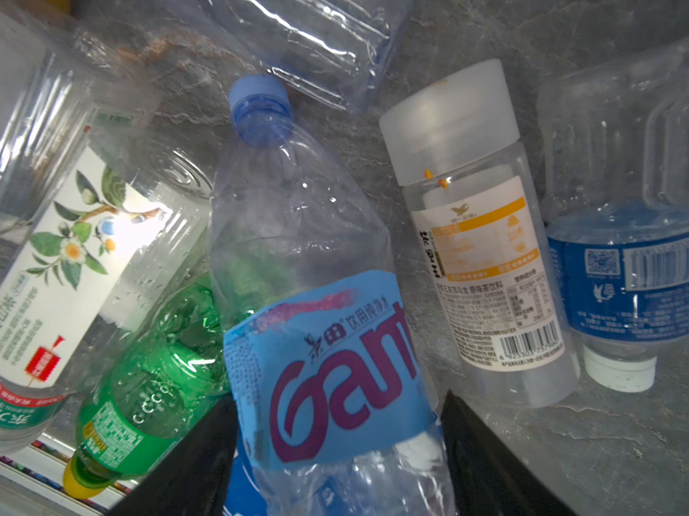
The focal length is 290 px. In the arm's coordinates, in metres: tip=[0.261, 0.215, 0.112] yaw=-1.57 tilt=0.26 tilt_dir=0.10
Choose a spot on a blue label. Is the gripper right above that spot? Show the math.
Blue label: at (324, 373)
Spot straight below the gripper: (335, 413)
Offset right in the image: about -0.003 m
Offset up in the image: about 0.018 m
Image right, in the arm's axes = (cos(yaw), sin(yaw)) = (cos(-1.57), sin(-1.57)) = (0.001, -1.000)
Image up, in the arm's axes = (-sin(yaw), cos(yaw)) = (1.000, 0.001)
Move = offset right * image right + offset up * image up = -0.003 * (0.001, -1.000) + 0.018 * (1.000, 0.001) = (0.018, 0.003) m
New position = tip + move = (0.261, 0.215) + (0.018, 0.003) = (0.279, 0.218) m
Length of the move = sqrt(0.018^2 + 0.003^2) = 0.018 m
Lined up (within 0.02 m)? 0.018 < 0.02, so yes
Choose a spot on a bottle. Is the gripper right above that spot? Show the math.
Bottle: at (307, 294)
Spot straight below the gripper: (335, 413)
Offset right in the image: about -0.010 m
Offset up in the image: about 0.035 m
Image right, in the arm's axes = (cos(yaw), sin(yaw)) = (cos(-1.57), sin(-1.57)) = (0.001, -1.000)
Image up, in the arm's axes = (-sin(yaw), cos(yaw)) = (1.000, 0.001)
Move = offset right * image right + offset up * image up = -0.010 * (0.001, -1.000) + 0.035 * (1.000, 0.001) = (0.035, 0.010) m
New position = tip + move = (0.261, 0.215) + (0.035, 0.010) = (0.296, 0.225) m
Length of the move = sqrt(0.035^2 + 0.010^2) = 0.036 m
Lined up (within 0.02 m)? 0.036 >= 0.02, so no
